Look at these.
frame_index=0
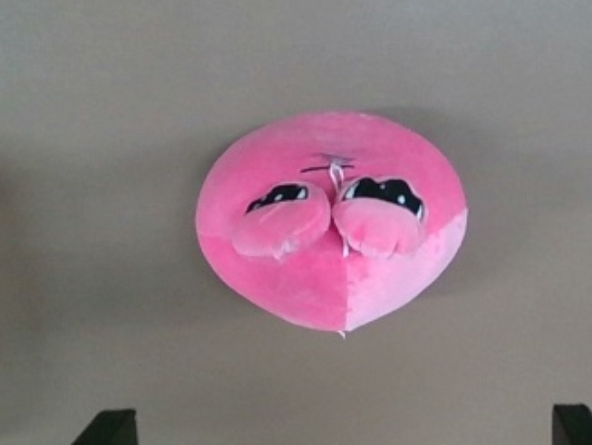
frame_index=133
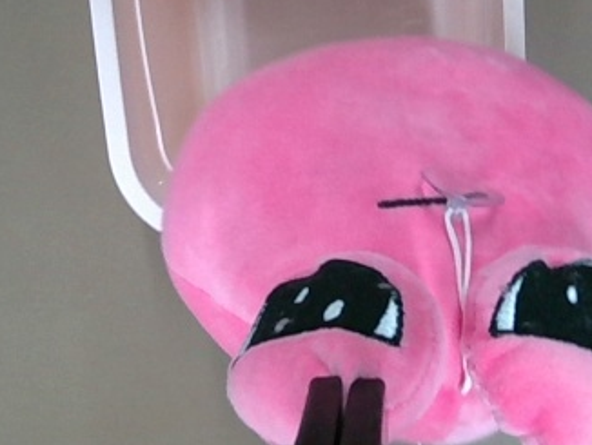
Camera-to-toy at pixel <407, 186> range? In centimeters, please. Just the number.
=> 20.8
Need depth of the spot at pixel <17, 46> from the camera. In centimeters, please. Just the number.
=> 54.3
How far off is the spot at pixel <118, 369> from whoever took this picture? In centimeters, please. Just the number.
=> 58.9
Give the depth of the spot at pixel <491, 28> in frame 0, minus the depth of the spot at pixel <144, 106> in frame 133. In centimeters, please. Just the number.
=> 9.7
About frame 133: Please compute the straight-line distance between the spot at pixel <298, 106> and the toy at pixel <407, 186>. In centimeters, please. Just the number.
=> 4.7
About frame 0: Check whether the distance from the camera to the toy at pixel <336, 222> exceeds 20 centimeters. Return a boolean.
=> True
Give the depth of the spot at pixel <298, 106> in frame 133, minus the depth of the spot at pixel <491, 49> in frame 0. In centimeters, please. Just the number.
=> -29.8
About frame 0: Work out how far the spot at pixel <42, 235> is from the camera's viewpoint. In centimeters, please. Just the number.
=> 61.3
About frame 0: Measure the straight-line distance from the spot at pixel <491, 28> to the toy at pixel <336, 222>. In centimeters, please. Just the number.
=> 23.0
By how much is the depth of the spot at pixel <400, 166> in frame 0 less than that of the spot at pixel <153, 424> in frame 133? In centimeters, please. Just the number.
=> 14.2
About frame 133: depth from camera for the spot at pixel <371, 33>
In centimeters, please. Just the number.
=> 51.1
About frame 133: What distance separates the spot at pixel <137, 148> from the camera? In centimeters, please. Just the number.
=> 41.1
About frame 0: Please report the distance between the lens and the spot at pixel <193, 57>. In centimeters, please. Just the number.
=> 55.9
